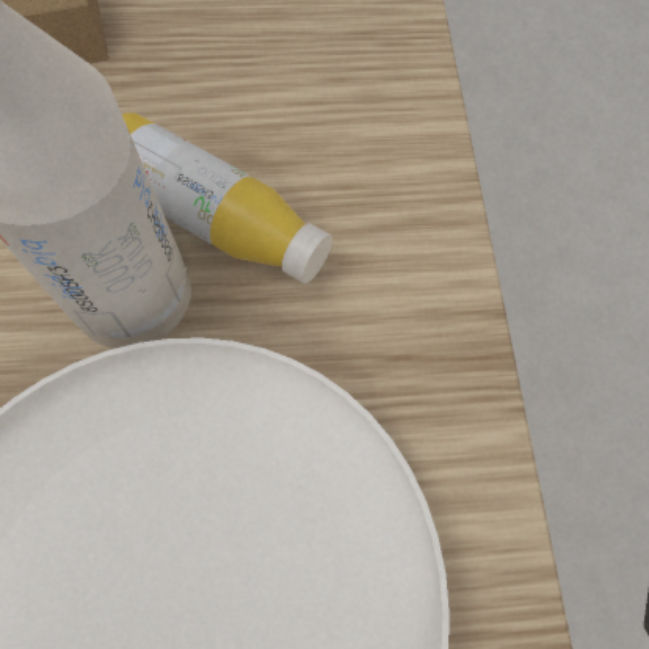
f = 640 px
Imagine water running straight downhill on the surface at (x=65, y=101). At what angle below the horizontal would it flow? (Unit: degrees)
65°
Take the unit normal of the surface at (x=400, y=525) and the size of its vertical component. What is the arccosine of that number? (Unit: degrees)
35°
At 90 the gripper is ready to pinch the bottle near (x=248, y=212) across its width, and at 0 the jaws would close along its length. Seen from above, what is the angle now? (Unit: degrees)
32°
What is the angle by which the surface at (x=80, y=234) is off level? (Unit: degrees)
90°
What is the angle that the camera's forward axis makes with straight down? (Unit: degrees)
23°
